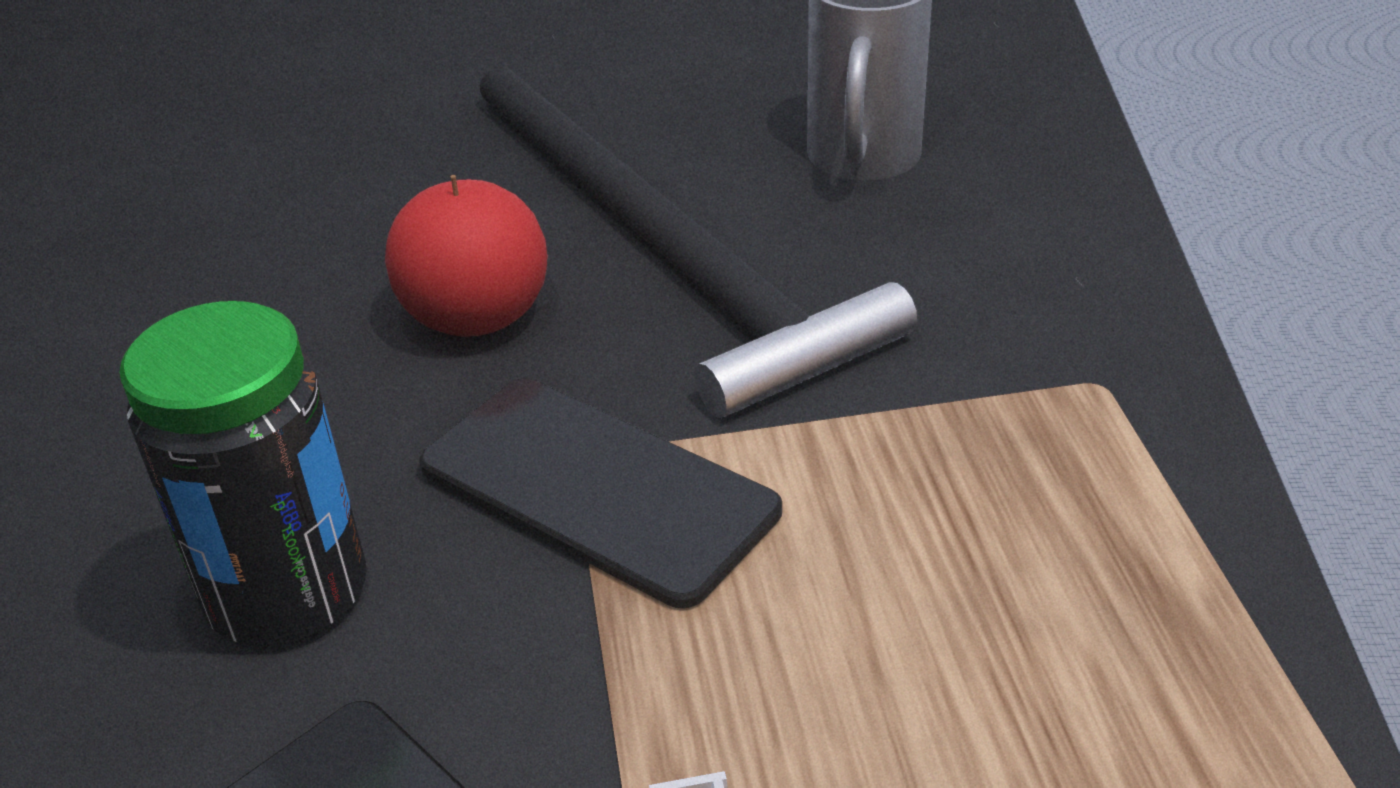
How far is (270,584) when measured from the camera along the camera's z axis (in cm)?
53.4

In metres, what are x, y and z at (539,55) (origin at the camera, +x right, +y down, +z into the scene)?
(-0.107, -0.225, 0.950)

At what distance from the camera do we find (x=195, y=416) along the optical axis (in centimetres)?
48.4

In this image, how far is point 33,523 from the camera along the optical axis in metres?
0.621

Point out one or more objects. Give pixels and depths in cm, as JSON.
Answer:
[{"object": "mug", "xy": [870, 83], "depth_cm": 77.4}]

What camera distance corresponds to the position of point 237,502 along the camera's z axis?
1.663 ft

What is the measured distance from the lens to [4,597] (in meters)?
0.587

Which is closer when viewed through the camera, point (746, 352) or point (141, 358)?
point (141, 358)

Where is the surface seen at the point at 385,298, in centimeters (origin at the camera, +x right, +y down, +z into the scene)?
(-16.3, -5.0, 74.1)

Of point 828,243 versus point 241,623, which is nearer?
point 241,623

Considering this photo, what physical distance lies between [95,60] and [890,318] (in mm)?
611

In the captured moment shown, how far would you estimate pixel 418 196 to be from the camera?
68.9 centimetres

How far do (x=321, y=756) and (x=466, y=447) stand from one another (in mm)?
165

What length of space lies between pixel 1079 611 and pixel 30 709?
1.326 feet

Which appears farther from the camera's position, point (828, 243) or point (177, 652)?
point (828, 243)

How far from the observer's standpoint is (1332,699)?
0.523 meters

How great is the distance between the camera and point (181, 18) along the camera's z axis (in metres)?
1.017

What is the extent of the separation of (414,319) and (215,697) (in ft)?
0.794
